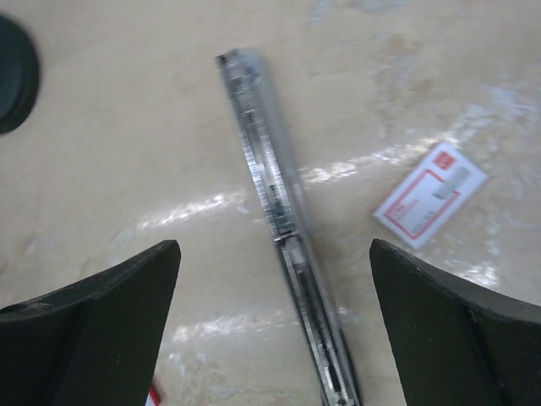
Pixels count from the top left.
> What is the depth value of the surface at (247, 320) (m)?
0.266 m
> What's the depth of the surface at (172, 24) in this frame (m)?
0.274 m
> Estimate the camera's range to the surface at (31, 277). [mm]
312 mm
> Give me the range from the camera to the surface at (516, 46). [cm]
22.0 cm
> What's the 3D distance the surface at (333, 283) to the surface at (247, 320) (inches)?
3.0 in
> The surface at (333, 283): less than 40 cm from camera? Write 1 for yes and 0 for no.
1
